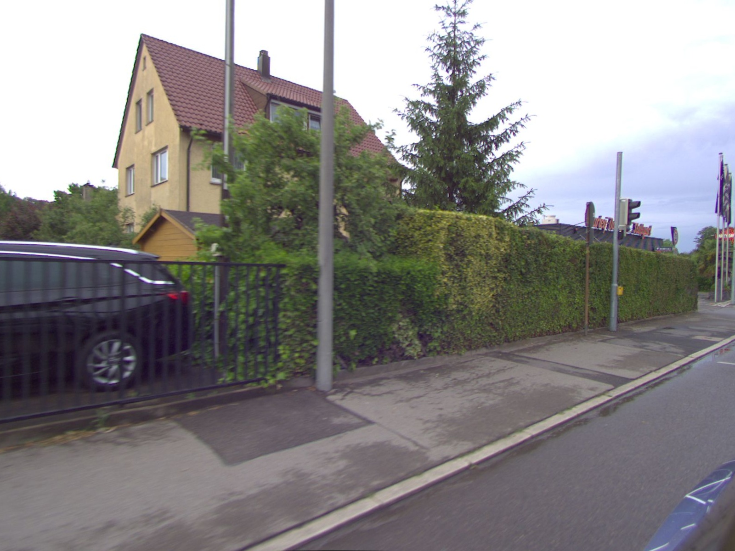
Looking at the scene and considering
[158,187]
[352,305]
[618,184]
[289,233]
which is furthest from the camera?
[158,187]

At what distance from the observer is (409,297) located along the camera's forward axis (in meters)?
6.44

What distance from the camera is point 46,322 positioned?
4.09 metres

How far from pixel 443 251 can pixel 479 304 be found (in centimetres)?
134

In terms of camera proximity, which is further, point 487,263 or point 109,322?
point 487,263

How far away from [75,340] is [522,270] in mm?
7219

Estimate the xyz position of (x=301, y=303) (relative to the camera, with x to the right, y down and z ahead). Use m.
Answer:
(-0.74, 0.30, 5.07)

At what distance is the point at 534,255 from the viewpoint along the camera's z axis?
8.68m

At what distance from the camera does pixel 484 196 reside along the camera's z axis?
497 inches

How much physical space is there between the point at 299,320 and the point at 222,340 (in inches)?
59.5

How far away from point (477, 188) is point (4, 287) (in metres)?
10.9

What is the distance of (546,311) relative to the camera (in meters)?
9.27

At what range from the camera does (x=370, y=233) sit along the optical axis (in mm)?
6481

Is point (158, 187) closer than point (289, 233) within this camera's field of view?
No

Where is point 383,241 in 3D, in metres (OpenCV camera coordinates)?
(0.24, -0.50, 7.03)

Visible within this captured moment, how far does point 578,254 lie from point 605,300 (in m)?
2.07

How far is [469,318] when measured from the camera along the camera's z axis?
7.42 meters

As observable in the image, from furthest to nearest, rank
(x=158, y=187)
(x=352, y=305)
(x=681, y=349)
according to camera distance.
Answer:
(x=158, y=187), (x=681, y=349), (x=352, y=305)

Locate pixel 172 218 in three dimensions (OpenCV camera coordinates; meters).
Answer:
(-4.33, -1.21, 9.84)

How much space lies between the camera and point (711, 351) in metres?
9.15

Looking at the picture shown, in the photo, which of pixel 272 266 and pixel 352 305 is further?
pixel 352 305

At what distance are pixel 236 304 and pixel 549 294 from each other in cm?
644

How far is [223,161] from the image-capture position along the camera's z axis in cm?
594
